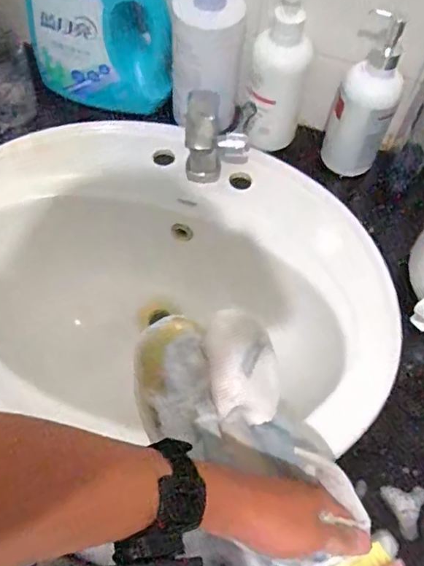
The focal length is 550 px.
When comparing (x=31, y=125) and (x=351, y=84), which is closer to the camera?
(x=351, y=84)

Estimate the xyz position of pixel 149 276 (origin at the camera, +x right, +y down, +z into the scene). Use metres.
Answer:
(-0.076, -0.008, 0.673)

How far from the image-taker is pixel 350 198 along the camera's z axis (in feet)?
2.317

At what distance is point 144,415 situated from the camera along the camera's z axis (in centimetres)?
47.2

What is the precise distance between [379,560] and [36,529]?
0.271 meters

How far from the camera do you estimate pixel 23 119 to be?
69.7cm

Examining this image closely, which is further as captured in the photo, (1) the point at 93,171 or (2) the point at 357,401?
(1) the point at 93,171

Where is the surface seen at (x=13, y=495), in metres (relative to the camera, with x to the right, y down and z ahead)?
(-0.106, 0.114, 0.291)

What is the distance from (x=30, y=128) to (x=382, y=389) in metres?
0.537

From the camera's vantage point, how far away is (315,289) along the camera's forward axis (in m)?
0.627

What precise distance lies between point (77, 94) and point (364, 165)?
1.252ft

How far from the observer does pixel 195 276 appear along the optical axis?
2.188 feet

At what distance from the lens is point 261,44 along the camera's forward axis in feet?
2.006

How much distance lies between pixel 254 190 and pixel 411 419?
0.315 m

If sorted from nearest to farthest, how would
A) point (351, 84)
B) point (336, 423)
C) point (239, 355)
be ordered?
point (239, 355) < point (336, 423) < point (351, 84)

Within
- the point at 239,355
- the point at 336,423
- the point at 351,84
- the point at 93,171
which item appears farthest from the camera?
the point at 93,171

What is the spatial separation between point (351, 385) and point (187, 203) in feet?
0.935

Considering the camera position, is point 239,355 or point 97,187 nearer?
point 239,355

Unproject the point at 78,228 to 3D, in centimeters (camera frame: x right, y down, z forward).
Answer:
(-16.1, -6.6, 66.2)

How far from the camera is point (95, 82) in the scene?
70.0 centimetres

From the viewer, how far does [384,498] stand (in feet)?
1.673

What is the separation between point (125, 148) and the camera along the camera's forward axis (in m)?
0.691

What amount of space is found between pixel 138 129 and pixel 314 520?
1.664ft
